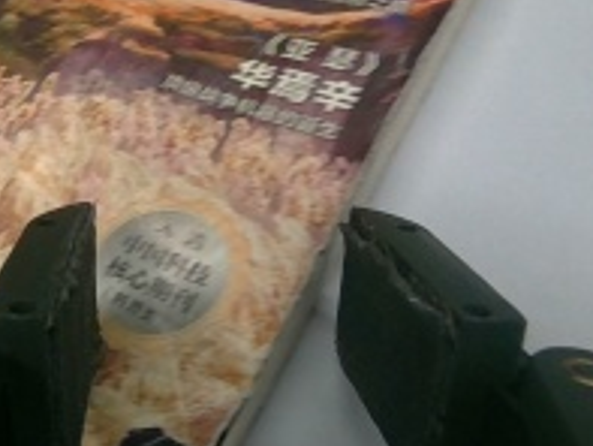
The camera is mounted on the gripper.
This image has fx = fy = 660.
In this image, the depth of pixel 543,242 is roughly 12.2cm.
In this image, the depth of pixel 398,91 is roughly 11.6cm.
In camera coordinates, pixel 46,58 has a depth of 12.7cm.
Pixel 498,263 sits 11.9cm from the camera.
